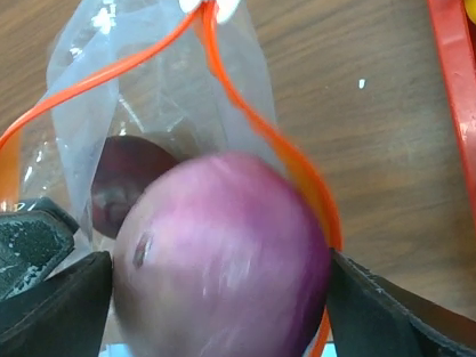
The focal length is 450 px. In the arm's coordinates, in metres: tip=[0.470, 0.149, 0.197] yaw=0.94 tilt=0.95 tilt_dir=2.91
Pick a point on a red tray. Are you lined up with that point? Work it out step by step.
Red tray: pixel (465, 67)
Going straight down, the gripper lands at: (214, 260)
Offset right in the picture: about 0.074 m
Offset up in the picture: about 0.077 m
Picture right, in the arm's axes = (cos(yaw), sin(yaw)) = (cos(0.94), sin(0.94)) = (0.590, 0.808)
Picture up, in the arm's axes = (-sin(yaw), cos(yaw)) = (-0.808, 0.590)
Move = offset right * picture right + offset up * picture up = 0.074 * (0.590, 0.808) + 0.077 * (-0.808, 0.590) = (-0.019, 0.105) m
New position = tip + move = (0.470, 0.149) + (-0.019, 0.105) = (0.451, 0.254) m
Distance to move = sqrt((-0.019)^2 + 0.105^2) = 0.107 m
Lined up (within 0.02 m)? 0.107 >= 0.02, so no
